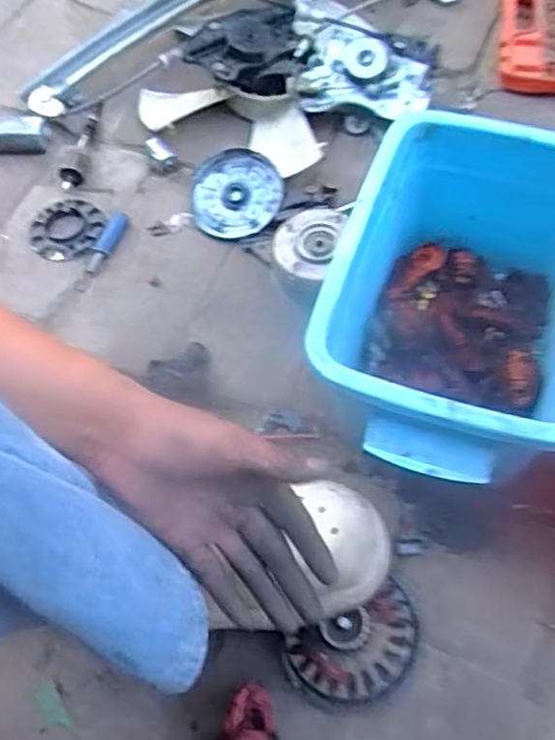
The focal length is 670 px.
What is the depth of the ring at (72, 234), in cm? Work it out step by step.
Opposite edges: (28, 228), (104, 228)
Physical size ≈ 8.0 cm
Size in pixels = 104 - 28 = 76 px
Depth = focal length * physical size / size in pixels = 670 * 8.0 / 76 = 70.5 cm
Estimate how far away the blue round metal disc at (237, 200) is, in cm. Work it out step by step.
Opposite edges: (190, 195), (284, 195)
Physical size ≈ 9.9 cm
Size in pixels = 284 - 190 = 94 px
Depth = focal length * physical size / size in pixels = 670 * 9.9 / 94 = 70.6 cm
